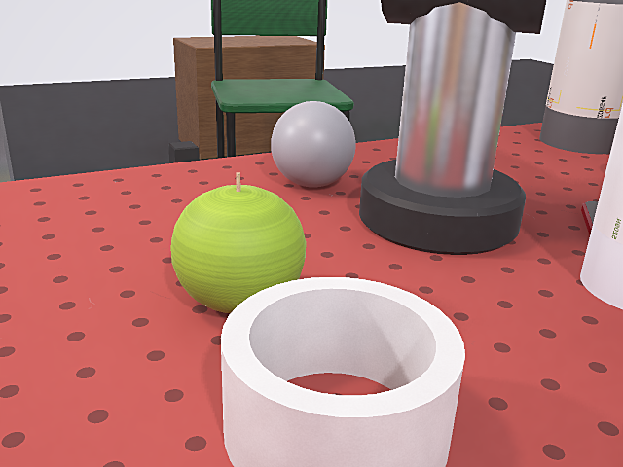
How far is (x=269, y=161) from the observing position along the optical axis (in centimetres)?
61.2

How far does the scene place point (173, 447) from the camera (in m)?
0.255

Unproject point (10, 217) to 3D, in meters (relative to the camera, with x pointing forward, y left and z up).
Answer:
(0.463, 0.228, 0.012)

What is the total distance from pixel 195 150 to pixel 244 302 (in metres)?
1.595

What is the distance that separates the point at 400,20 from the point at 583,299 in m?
0.220

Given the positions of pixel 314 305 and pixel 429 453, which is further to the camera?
pixel 314 305

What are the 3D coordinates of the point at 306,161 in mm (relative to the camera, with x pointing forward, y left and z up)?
(505, 4, 59)

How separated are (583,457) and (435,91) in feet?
0.810

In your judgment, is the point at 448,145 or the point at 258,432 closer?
the point at 258,432

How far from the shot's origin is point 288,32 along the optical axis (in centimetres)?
224.2

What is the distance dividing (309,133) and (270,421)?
0.320 m

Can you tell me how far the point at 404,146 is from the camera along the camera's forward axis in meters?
0.446

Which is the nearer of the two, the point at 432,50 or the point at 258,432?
the point at 258,432

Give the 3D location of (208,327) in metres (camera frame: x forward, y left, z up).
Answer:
(0.338, 0.057, -0.052)

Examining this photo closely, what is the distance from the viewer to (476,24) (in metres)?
0.389

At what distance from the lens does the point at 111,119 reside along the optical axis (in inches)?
137.16

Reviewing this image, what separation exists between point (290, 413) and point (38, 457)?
0.372 ft

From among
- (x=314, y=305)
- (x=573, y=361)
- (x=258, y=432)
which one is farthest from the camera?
(x=573, y=361)

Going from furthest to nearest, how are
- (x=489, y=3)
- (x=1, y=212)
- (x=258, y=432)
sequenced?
(x=1, y=212) → (x=489, y=3) → (x=258, y=432)

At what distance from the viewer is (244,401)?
8.80 inches

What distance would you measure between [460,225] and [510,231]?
0.046 metres

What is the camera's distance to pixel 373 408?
21.0 centimetres

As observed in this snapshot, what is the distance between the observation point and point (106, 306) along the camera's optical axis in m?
0.353
